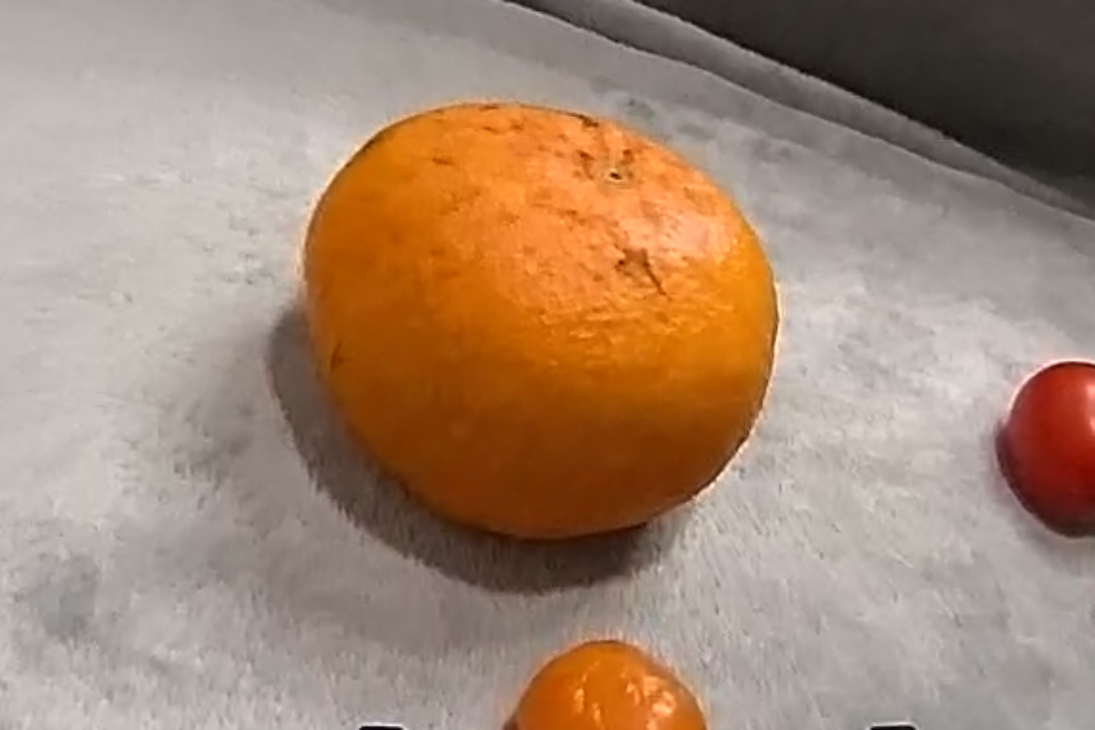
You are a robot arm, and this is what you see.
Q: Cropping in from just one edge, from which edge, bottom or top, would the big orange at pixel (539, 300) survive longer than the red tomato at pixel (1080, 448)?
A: bottom
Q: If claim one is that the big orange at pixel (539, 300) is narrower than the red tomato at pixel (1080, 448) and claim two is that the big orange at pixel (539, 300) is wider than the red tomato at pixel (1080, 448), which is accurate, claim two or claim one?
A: claim two
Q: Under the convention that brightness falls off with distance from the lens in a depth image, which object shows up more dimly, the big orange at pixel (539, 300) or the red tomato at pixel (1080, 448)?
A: the red tomato
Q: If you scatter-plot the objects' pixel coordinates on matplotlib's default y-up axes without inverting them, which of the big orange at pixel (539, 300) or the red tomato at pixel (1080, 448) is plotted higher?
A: the red tomato
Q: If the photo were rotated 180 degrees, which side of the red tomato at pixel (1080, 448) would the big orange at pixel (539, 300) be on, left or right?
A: right
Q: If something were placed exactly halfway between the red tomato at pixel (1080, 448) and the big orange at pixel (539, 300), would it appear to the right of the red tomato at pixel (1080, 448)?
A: no
